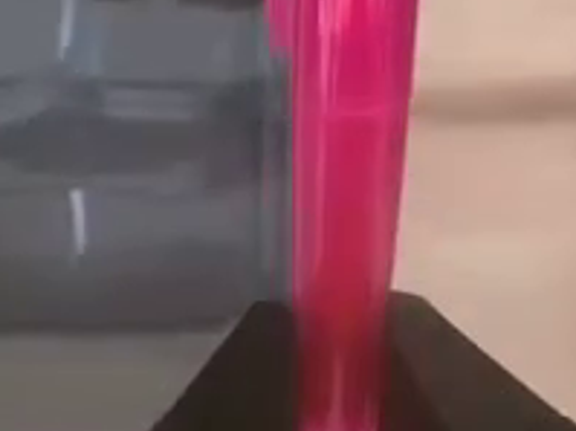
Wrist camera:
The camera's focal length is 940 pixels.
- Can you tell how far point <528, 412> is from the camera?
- Approximately 78 millimeters.
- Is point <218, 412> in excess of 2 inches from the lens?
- yes
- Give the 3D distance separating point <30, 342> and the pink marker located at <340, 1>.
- I'd say 239 millimeters.
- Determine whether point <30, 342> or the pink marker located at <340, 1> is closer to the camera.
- Going with the pink marker located at <340, 1>.
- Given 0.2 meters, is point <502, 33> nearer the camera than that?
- no
